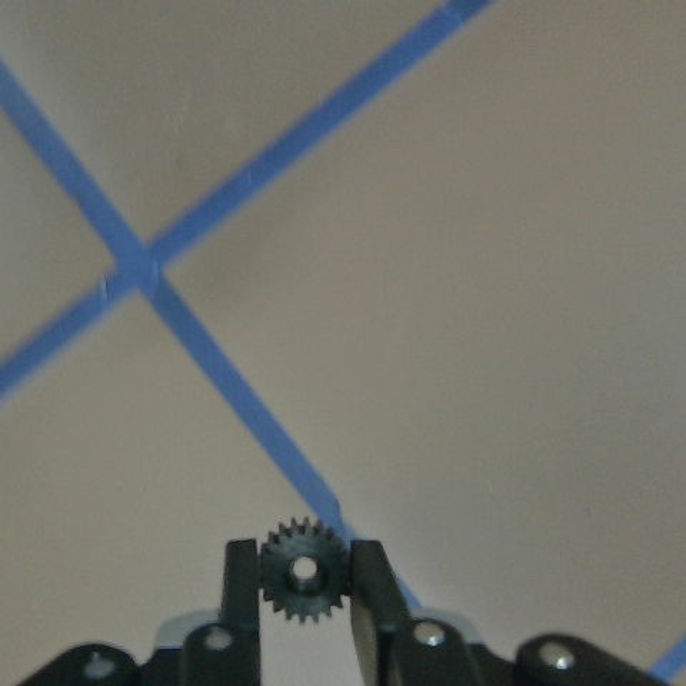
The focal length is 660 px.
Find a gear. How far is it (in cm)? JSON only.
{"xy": [297, 578], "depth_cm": 14.2}
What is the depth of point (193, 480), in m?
0.235
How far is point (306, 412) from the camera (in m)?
0.237
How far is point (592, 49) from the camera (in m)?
0.238
